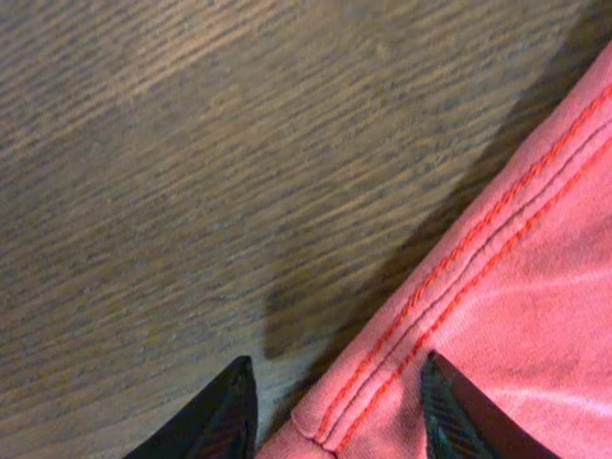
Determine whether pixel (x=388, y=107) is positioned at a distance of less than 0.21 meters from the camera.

Yes

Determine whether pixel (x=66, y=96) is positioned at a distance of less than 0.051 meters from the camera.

No

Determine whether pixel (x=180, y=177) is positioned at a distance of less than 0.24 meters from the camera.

Yes

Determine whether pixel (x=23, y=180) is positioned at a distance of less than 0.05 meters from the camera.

No

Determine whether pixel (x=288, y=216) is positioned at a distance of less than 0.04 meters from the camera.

No

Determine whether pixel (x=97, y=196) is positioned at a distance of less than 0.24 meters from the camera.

Yes

